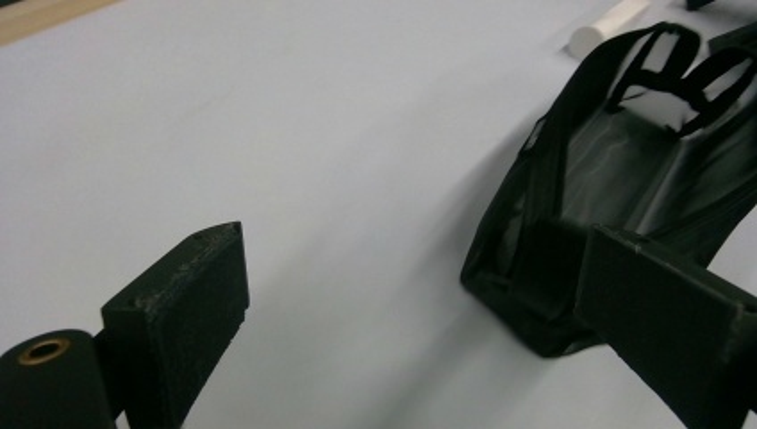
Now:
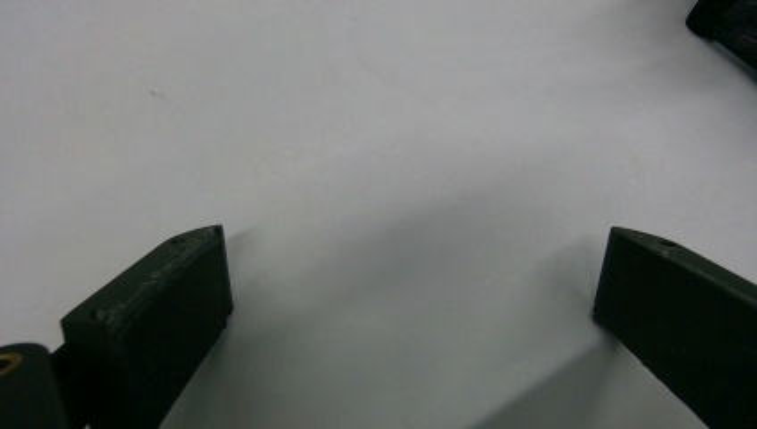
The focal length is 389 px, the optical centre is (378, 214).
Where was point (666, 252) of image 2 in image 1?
on the gripper
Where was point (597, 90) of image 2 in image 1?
[409, 363]
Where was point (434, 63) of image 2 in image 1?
[283, 369]
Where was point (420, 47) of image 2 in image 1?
[269, 354]
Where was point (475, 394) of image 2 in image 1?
out of view
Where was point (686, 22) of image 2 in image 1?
[461, 279]
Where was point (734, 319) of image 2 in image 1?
on the gripper
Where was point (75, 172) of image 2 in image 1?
out of view
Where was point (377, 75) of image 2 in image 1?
[238, 397]
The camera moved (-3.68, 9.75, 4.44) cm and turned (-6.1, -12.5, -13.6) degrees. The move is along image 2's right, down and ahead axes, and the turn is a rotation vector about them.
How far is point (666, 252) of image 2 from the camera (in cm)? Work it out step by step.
In image 1: it moves with the camera, so can't triangulate
Estimated depth ≈ 7.1 cm
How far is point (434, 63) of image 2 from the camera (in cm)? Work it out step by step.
In image 1: (283, 369)
Lens distortion: small
Without the rotation = (283, 369) rotated by (6.1, 12.5, 13.6) degrees = (344, 304)
Shift in y = 304 - 63 = 241 px
Pixels from centre = 304 - 214 = 90 px
Depth = (focal length · move down - pixels from centre · move ahead) / shift = (389 · 9.75 - 90 · 4.44) / 241 = (3792.75 - 399.6) / 241 = 3393.15 / 241 = 14.1 cm
